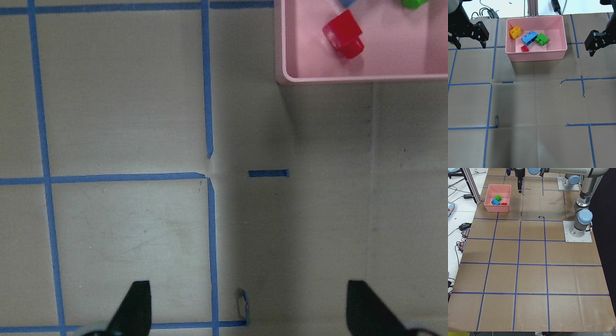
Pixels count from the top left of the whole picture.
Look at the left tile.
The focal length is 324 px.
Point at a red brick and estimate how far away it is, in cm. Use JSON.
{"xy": [342, 33], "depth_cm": 42.3}
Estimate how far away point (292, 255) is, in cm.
49.6
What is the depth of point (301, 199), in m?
0.484
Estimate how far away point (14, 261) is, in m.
0.493
